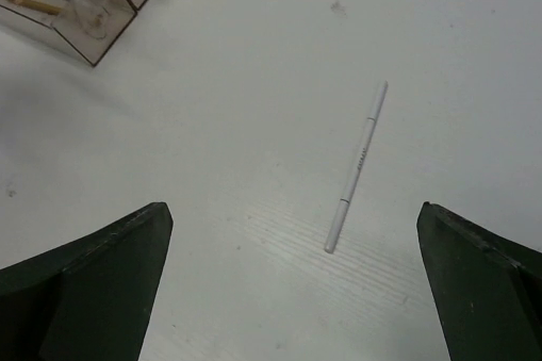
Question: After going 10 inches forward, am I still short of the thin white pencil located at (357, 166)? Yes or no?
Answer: No

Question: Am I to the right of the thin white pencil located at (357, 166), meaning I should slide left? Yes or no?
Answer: No

